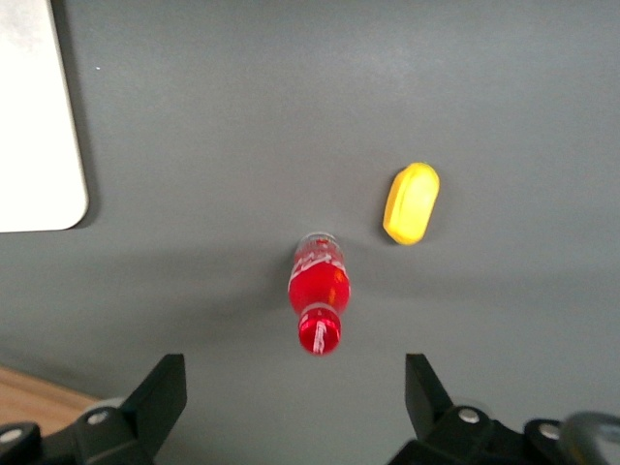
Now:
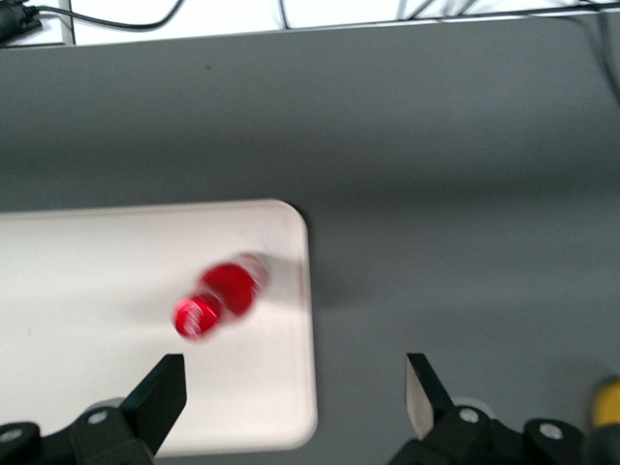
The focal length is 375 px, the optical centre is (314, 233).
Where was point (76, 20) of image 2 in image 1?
out of view
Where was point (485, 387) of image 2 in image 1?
[272, 181]
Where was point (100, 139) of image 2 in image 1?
out of view
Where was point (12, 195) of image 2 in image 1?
out of view
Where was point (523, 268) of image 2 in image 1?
[312, 42]
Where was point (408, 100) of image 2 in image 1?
out of view
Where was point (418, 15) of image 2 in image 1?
out of view
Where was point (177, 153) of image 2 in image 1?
out of view
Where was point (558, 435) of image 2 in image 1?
on the gripper
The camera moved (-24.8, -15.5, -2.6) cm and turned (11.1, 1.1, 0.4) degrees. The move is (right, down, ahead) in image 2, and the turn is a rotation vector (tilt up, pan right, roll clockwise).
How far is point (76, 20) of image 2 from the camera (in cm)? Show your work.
Same point in image 1: out of view, so can't triangulate
Estimated depth: about 40.5 cm
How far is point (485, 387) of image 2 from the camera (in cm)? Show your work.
Same point in image 1: (272, 181)
Lens distortion: small
Corrected for the turn = (272, 181) rotated by (-11.1, -1.1, -0.4) degrees = (265, 254)
Parallax in x = 265 - 485 = -220 px
Pixels from centre = 265 - 314 = -49 px
Depth = (focal length * move right - pixels from centre * move ahead) / parallax = (375 * (-24.8) - (-49) * (-2.6)) / (-220) = (-9300 - 127.4) / (-220) = -9427.4 / (-220) = 42.9 cm
